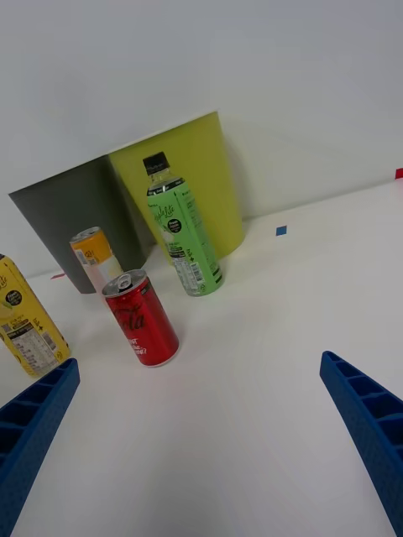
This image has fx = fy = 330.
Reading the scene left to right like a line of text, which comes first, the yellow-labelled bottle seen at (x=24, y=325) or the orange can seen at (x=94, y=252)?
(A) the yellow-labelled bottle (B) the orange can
A
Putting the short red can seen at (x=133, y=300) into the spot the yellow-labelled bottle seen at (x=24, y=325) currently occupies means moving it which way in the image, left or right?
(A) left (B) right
A
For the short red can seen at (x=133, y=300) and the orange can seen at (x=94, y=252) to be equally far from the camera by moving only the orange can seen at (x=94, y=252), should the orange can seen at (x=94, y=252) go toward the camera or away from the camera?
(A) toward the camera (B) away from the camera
A
